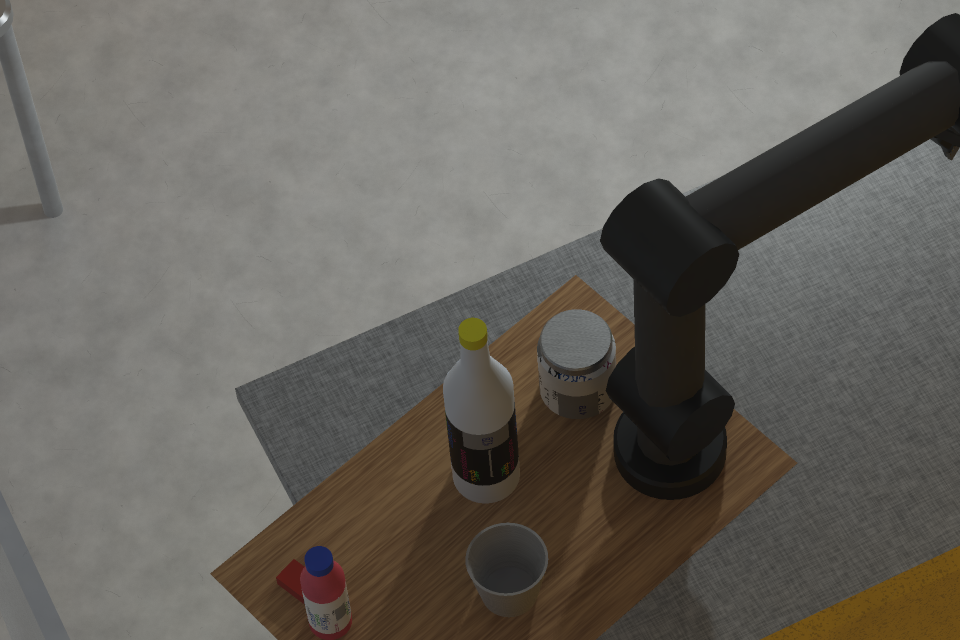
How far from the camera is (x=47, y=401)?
171.31 inches

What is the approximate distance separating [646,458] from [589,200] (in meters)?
1.049

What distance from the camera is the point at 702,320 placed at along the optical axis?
3274 millimetres

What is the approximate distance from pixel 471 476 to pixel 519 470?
0.246 feet

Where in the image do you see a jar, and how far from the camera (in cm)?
(575, 363), 348.1 cm

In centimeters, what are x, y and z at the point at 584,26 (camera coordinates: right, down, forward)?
(15.5, -43.5, 466.1)

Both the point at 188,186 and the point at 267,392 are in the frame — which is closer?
the point at 267,392

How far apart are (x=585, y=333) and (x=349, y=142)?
1.141 metres

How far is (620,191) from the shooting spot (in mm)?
4496

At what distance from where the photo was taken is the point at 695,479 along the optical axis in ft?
11.407

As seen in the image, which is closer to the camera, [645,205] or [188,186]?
[645,205]

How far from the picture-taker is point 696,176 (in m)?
4.503

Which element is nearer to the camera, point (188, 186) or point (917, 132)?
point (917, 132)

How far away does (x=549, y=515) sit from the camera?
3500 mm

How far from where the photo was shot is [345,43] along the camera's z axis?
15.307 ft

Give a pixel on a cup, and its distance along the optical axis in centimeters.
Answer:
(507, 567), 346.2 centimeters

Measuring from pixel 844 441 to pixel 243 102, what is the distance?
1398mm

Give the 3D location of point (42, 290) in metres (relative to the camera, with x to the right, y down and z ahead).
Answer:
(-0.620, -0.042, 4.452)

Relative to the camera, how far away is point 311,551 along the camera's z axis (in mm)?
3327
